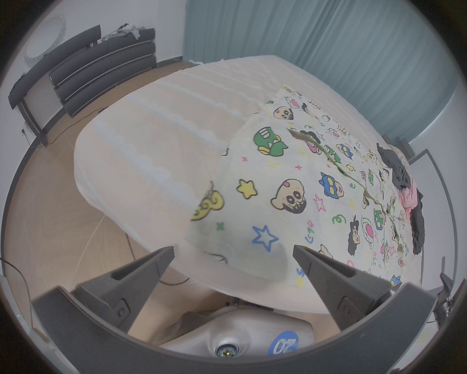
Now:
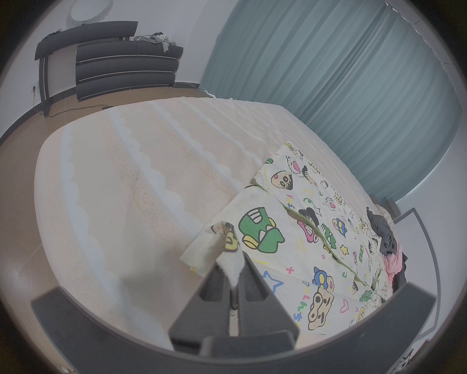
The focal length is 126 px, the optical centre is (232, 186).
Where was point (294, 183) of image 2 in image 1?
[294, 115]
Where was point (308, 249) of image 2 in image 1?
[312, 157]
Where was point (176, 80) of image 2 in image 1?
[158, 60]
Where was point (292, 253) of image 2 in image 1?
[299, 158]
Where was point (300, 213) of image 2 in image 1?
[301, 132]
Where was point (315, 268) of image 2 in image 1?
[322, 173]
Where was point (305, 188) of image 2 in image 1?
[306, 119]
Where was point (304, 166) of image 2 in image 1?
[303, 104]
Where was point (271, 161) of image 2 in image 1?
[272, 102]
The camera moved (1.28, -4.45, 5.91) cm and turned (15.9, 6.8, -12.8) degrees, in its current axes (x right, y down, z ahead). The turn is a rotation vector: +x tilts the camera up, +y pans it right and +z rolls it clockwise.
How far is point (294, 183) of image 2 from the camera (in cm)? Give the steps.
Match in image 1: (294, 115)
Lens distortion: too large to triangulate
Depth by eye ~ 21.0 cm
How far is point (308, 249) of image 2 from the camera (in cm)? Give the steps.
Match in image 1: (312, 157)
Lens distortion: too large to triangulate
Depth by eye ~ 13.0 cm
